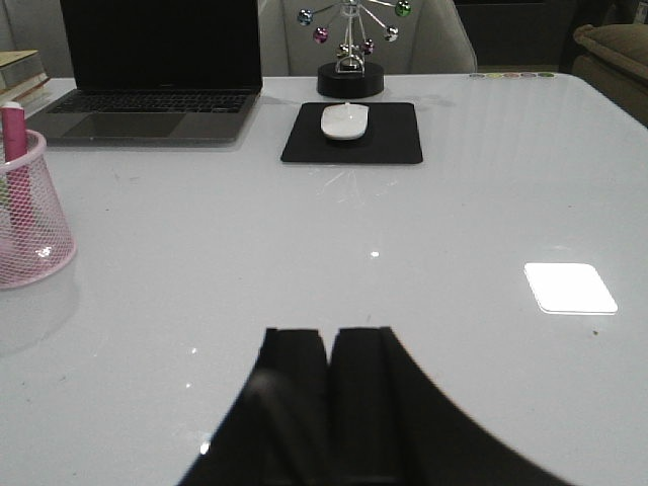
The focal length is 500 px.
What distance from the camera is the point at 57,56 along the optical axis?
1.148 meters

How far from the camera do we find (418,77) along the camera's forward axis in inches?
33.00

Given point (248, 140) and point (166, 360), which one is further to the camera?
point (248, 140)

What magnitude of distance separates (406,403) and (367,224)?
0.378m

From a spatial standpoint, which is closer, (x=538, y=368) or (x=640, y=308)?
(x=538, y=368)

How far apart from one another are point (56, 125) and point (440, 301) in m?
0.568

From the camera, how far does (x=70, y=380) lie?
1.031 feet

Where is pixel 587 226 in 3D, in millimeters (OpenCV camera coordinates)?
(237, -4, 446)

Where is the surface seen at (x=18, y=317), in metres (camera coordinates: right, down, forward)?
(-0.219, 0.062, 0.365)

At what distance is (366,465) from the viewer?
7.9 cm

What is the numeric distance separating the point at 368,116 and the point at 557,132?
0.787ft

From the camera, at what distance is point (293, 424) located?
0.085 meters

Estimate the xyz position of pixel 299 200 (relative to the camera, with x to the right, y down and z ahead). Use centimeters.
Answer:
(-2.2, -3.0, 49.8)

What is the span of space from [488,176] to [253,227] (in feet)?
0.842

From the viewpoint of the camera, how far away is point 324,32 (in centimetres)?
77.1

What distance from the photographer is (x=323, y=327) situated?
0.346 meters

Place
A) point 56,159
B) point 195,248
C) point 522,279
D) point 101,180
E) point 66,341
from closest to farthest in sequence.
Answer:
point 66,341 < point 522,279 < point 195,248 < point 101,180 < point 56,159

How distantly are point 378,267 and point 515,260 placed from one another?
0.112 meters

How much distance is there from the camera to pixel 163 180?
54.2cm

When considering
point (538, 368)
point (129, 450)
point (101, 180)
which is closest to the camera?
point (129, 450)

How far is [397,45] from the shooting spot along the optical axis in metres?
0.956

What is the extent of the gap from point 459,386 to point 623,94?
1299 millimetres

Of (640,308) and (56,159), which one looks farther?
(56,159)
